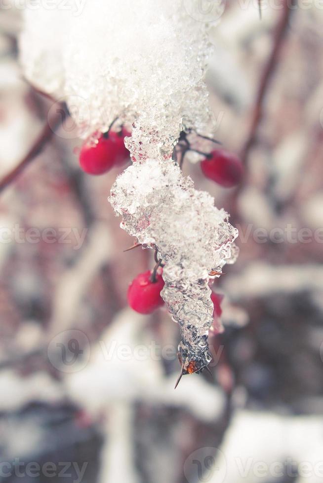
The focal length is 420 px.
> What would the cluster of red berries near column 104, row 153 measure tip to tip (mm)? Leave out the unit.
14
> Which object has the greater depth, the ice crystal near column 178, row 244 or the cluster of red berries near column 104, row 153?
cluster of red berries
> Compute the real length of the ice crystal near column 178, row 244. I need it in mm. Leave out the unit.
41
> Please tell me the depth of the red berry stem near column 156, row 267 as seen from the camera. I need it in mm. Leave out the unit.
93
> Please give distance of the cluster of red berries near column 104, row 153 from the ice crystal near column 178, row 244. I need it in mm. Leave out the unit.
35
